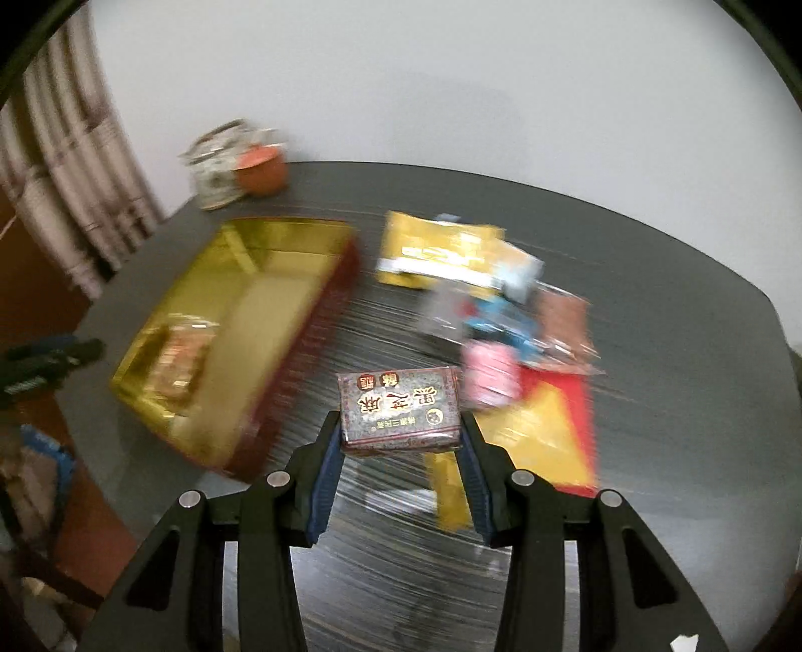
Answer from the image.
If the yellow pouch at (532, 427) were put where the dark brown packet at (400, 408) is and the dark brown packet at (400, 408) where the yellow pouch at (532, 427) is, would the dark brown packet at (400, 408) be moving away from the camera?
yes
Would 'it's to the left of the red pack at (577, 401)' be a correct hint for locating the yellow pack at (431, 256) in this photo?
yes
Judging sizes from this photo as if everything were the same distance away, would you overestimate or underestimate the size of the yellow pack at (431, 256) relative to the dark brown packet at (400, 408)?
underestimate
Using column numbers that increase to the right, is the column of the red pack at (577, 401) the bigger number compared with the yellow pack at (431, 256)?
yes
